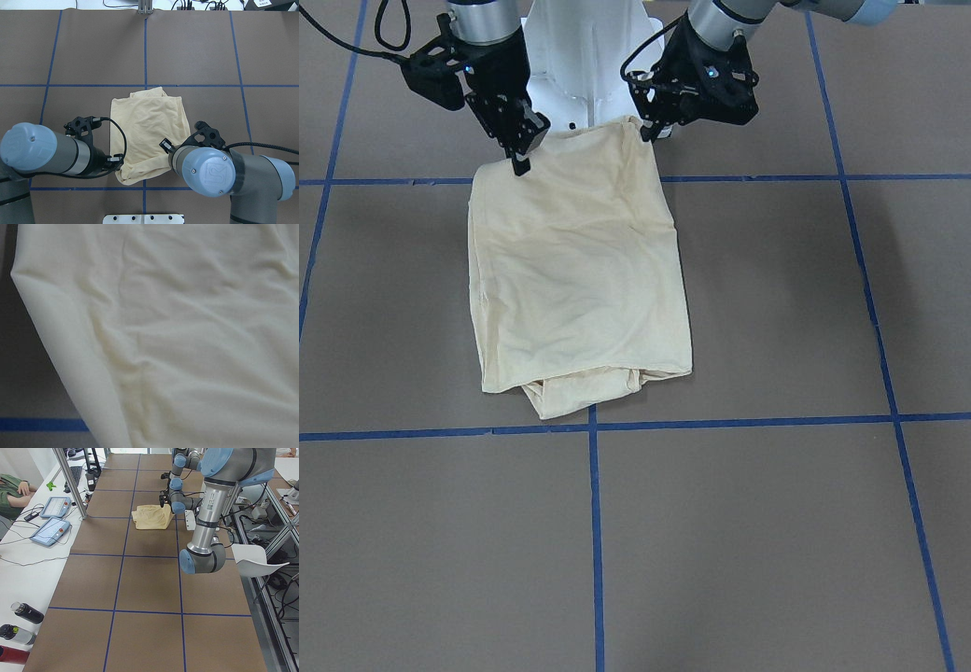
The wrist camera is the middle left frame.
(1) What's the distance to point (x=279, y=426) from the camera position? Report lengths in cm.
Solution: approx. 32.1cm
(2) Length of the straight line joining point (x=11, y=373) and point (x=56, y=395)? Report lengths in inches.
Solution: approx. 1.4in
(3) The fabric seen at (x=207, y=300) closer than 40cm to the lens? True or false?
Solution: true
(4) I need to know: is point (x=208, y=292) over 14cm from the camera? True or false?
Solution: true
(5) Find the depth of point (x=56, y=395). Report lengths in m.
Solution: approx. 0.270m
